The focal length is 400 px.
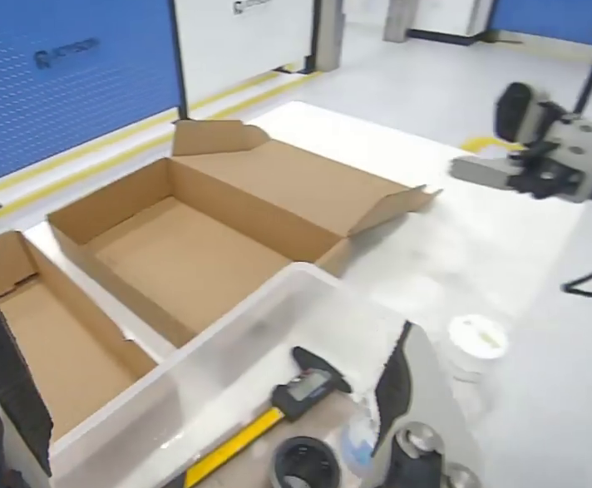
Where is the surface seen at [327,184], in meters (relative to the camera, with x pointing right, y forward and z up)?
(0.045, 0.649, 0.088)

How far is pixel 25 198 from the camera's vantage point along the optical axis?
6.928 ft

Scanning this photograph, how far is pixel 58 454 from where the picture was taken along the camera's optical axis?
8.57 inches

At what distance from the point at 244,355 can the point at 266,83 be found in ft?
12.201

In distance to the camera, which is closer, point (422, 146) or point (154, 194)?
point (154, 194)

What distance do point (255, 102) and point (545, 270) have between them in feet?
10.369

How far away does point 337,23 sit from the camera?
4.109 metres

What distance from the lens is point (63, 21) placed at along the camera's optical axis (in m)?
2.075

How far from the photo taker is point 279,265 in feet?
1.746

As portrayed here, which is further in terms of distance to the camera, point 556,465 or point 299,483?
point 556,465

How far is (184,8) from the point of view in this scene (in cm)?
276.7

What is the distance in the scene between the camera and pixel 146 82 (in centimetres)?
269.4

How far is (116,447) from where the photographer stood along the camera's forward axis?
10.62 inches

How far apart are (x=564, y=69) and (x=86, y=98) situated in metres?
4.189

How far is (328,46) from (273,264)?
13.362ft

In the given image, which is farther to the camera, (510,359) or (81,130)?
(81,130)

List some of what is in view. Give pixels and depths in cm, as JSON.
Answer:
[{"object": "caliper", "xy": [247, 439], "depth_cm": 32.7}]

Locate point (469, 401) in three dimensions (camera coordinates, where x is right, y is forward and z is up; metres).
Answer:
(0.136, 0.325, -0.123)
